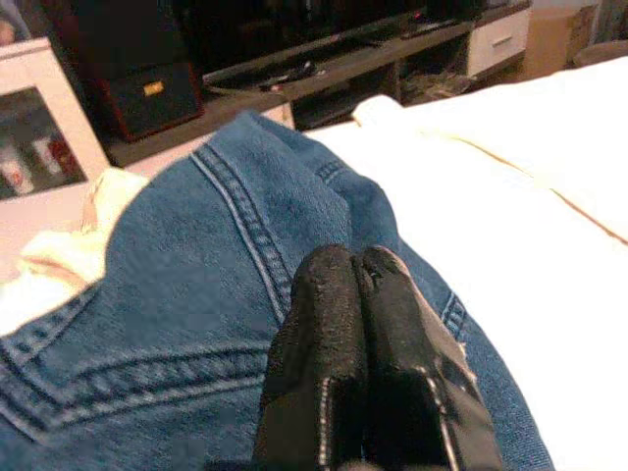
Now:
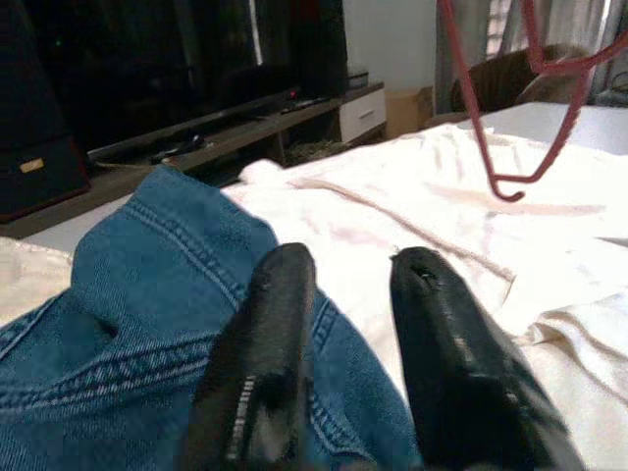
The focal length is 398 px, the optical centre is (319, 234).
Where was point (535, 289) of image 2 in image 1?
out of view
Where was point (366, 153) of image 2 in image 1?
[503, 96]
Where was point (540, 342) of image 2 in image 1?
out of view
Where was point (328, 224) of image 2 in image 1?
[450, 189]
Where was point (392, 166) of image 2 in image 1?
[539, 115]
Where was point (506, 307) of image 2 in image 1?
out of view
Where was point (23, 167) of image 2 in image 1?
[145, 89]
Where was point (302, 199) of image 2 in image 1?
[421, 153]
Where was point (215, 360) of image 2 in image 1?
on the gripper
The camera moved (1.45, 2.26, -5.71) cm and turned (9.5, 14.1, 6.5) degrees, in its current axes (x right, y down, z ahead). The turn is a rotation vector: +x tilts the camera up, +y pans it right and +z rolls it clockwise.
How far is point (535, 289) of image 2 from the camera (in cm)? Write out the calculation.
In image 1: out of view, so can't triangulate
Depth ≈ 26.7 cm
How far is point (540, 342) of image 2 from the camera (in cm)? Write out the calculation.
In image 1: out of view, so can't triangulate
Depth ≈ 22.4 cm
